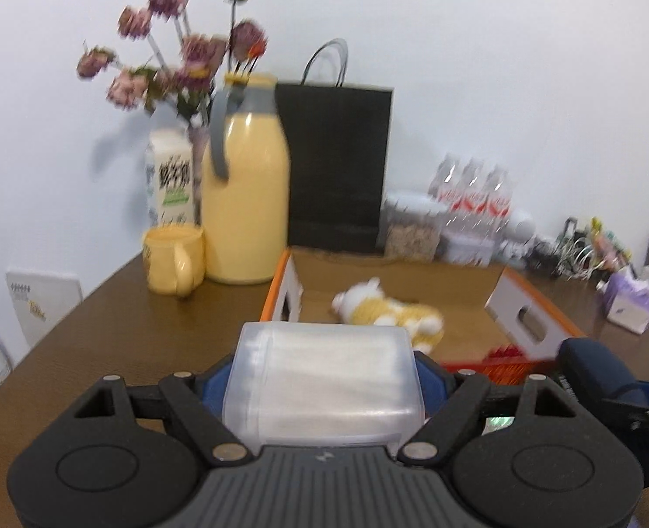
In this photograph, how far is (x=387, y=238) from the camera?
61.1 cm

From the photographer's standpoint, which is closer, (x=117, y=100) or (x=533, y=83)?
(x=117, y=100)

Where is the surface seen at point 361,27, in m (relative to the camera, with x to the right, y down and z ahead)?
(0.077, -0.508, 0.561)

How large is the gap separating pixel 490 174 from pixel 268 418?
747 millimetres

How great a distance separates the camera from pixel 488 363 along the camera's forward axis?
22.9 cm

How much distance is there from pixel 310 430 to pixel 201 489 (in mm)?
50

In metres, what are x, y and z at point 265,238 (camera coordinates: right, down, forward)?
(-0.089, -0.038, 0.482)

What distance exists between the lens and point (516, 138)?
25.35 inches

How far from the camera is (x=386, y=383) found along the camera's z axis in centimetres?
10.5

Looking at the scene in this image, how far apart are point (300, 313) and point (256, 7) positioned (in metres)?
0.650

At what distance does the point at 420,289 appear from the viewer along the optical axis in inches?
17.91

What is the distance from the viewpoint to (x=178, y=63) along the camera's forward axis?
0.576 meters

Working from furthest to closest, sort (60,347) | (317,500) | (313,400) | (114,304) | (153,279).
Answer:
(153,279) → (114,304) → (60,347) → (313,400) → (317,500)

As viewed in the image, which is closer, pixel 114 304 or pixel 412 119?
pixel 114 304

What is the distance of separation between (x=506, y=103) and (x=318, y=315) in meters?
0.654

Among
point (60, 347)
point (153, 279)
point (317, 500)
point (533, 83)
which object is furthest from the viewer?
point (533, 83)

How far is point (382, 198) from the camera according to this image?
0.592 meters

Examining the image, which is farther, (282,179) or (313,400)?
(282,179)

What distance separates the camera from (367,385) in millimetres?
104

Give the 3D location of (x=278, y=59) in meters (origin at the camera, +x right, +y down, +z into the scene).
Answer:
(-0.098, -0.435, 0.589)

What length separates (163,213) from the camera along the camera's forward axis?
0.519 metres

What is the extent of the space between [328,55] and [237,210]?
412 millimetres

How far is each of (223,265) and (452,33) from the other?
68.5cm
